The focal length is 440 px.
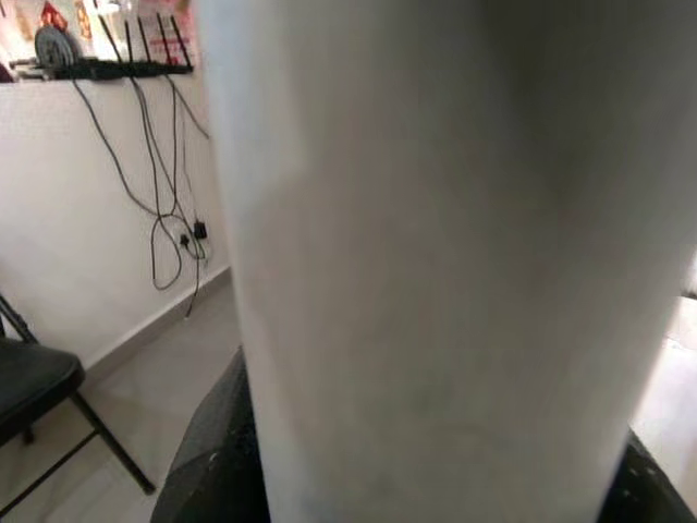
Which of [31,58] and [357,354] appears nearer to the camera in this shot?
[357,354]

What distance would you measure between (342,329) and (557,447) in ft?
0.113

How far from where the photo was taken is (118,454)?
91.7 cm

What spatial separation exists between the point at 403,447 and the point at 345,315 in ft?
0.072

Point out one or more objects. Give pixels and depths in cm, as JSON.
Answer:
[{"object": "white round table leg", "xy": [436, 263], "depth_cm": 5.6}]

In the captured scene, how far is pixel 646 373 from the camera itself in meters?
0.064

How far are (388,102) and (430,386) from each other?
38mm

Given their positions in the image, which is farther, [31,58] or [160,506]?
[31,58]

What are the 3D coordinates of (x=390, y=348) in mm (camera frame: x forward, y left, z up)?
(60, -6, -13)

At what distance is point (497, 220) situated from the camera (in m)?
0.053

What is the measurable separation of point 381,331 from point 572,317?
2.4 cm

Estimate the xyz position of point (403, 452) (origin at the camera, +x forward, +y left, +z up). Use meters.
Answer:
(0.065, -0.008, -0.029)

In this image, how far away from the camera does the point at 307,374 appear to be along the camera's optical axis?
6.4 cm

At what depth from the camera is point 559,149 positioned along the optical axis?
0.051 meters

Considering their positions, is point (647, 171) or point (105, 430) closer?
point (647, 171)

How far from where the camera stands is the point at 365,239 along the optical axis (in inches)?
2.23

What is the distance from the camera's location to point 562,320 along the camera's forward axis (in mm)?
56

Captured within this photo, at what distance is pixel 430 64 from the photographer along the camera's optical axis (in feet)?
0.164
